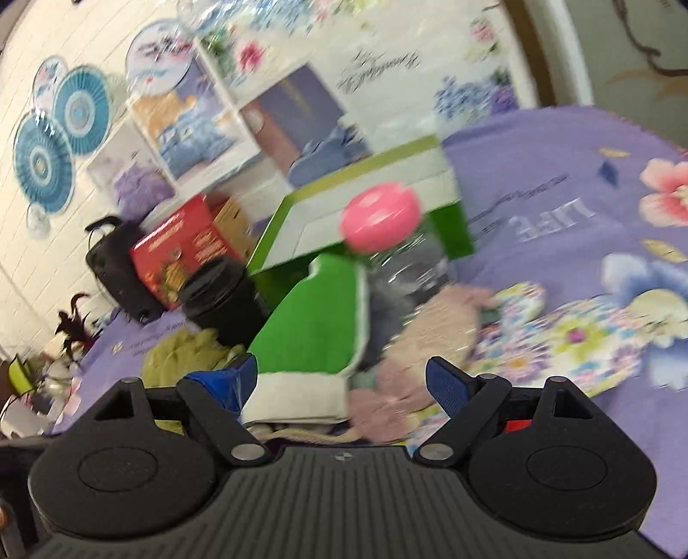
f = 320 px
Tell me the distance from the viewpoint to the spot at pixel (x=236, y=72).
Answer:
46.6 cm
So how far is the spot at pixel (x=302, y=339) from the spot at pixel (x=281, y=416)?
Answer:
6.1 cm
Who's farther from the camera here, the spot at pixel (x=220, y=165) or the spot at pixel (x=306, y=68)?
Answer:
The spot at pixel (x=220, y=165)
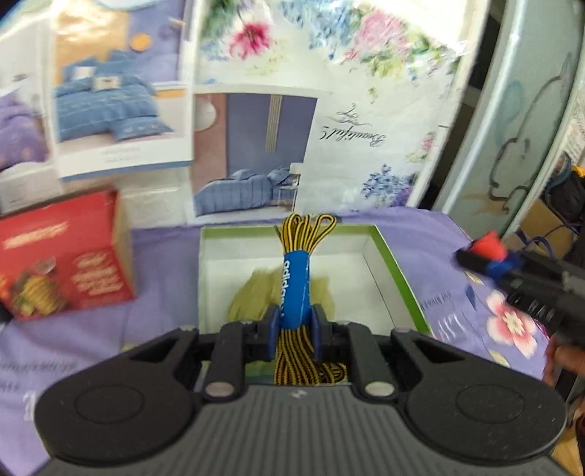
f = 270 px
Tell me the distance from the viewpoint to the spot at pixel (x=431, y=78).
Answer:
39.6 cm
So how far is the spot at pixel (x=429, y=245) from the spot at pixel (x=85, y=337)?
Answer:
64.6 cm
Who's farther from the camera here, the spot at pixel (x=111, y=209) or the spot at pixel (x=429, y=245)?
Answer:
The spot at pixel (x=429, y=245)
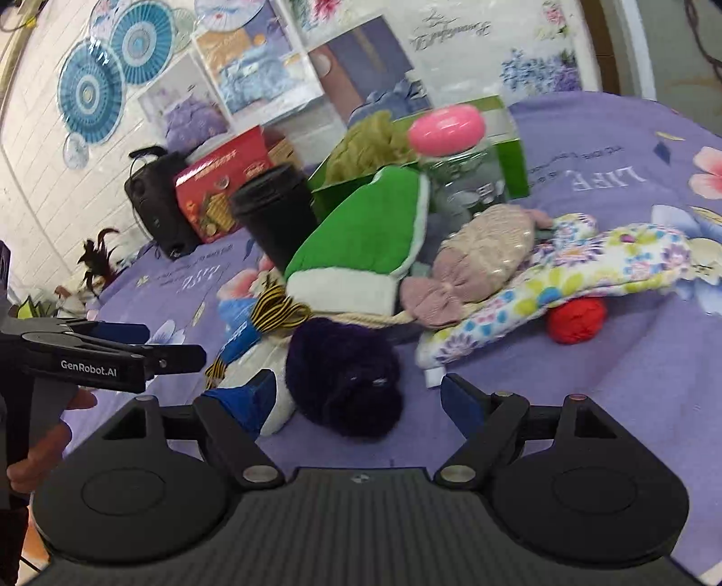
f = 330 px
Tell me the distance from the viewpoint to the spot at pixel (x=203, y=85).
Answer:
54.9 cm
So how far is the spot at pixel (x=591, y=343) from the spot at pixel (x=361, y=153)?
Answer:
31.4 cm
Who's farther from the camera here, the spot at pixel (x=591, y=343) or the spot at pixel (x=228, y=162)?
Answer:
The spot at pixel (x=228, y=162)
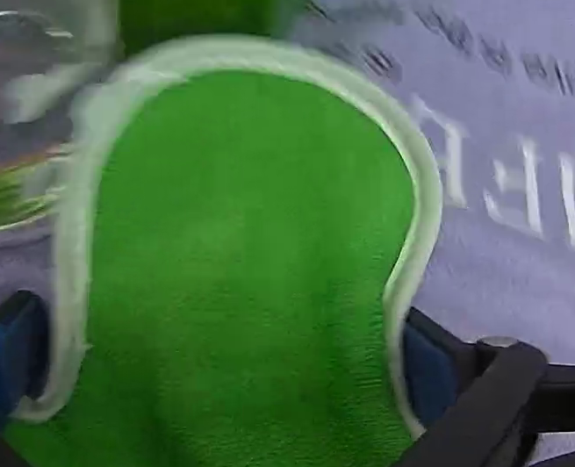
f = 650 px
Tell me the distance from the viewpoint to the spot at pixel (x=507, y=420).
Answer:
7.6 cm
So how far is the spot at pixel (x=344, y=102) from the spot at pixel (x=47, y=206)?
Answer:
8.1 cm
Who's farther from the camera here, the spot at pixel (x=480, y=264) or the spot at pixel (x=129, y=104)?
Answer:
The spot at pixel (x=480, y=264)
